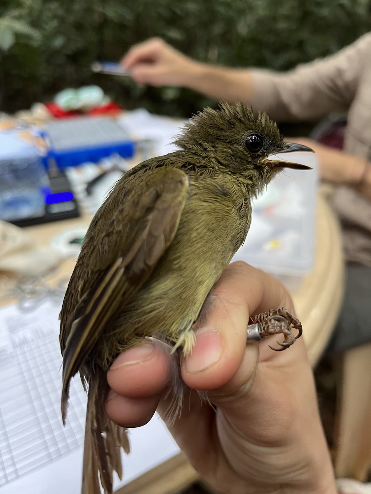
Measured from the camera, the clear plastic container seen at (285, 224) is 0.76 meters away.
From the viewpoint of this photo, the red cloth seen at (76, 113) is 1.17 meters away.
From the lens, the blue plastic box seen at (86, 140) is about 0.95 meters away.
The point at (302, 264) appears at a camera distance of 0.66 meters.
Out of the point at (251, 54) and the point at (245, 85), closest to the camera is the point at (245, 85).
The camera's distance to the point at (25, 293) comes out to 0.67 meters.
